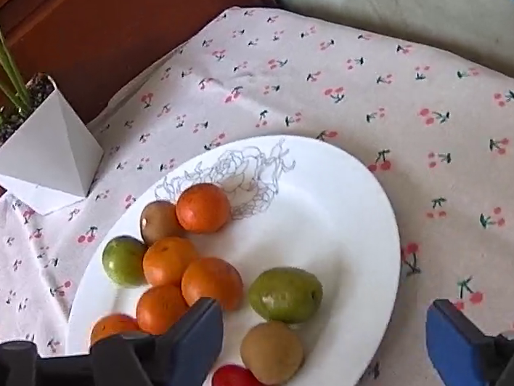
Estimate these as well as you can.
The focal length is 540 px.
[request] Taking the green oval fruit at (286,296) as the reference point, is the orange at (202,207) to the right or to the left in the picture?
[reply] Left
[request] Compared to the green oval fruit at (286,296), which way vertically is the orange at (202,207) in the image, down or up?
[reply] Up
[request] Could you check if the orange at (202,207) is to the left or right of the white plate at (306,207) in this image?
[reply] Left
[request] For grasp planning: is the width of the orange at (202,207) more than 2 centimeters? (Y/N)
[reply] Y
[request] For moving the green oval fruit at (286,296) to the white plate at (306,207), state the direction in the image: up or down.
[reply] Up
